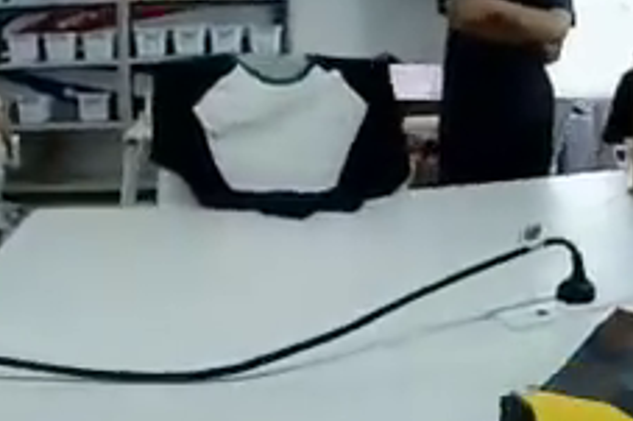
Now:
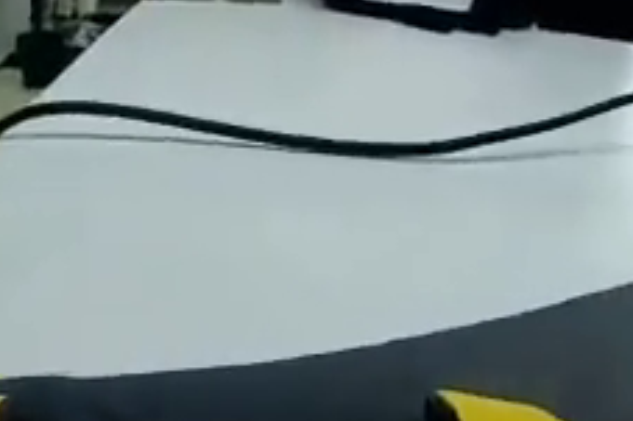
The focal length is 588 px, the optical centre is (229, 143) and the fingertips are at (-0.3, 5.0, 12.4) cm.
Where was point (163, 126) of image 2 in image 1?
[25, 371]
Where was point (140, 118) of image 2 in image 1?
[7, 364]
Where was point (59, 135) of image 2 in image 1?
out of view
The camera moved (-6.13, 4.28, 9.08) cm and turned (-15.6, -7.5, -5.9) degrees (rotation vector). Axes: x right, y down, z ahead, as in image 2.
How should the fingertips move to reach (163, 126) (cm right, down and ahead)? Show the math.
In image 1: (25, 371)
Lens distortion: too large to triangulate
Depth ≈ 30.9 cm
Right of the camera = (x - centre x) · depth / focal length = (163 - 229) · 30.9 / 588 = -3.5 cm
Down from the camera = (y - centre y) · depth / focal length = (126 - 143) · 30.9 / 588 = -0.9 cm
From the fingertips = (right, down, depth) - fingertips = (-3.5, -0.9, 30.9) - (-0.3, 5.0, 12.4) = (-3.2, -5.9, 18.5) cm
Between the fingers? no
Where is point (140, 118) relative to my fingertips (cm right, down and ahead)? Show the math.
In image 1: (7, 364)
Lens distortion: too large to triangulate
Depth ≈ 28.9 cm
Right of the camera = (x - centre x) · depth / focal length = (140 - 229) · 28.9 / 588 = -4.4 cm
Down from the camera = (y - centre y) · depth / focal length = (118 - 143) · 28.9 / 588 = -1.2 cm
From the fingertips = (right, down, depth) - fingertips = (-4.4, -1.2, 28.9) - (-0.3, 5.0, 12.4) = (-4.1, -6.2, 16.5) cm
Between the fingers? no
